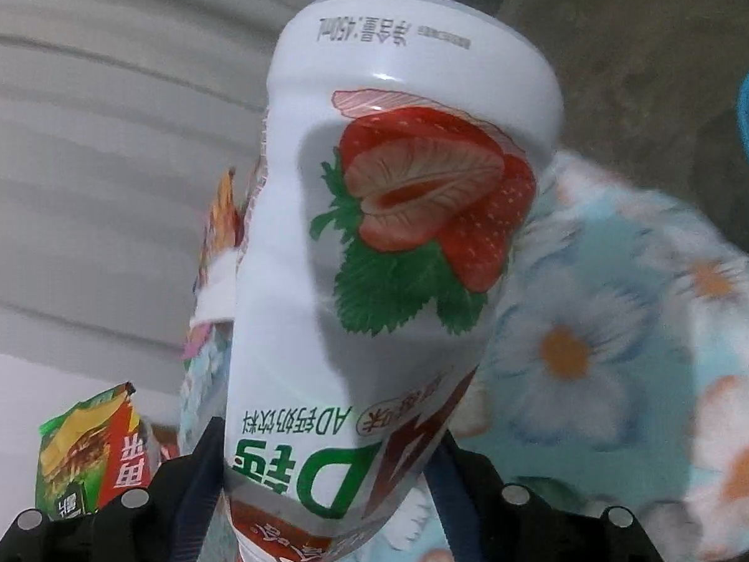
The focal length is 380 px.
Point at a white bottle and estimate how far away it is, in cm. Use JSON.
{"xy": [414, 116], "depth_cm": 5.1}
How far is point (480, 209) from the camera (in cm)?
5.8
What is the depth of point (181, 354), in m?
1.42
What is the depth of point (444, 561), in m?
0.12
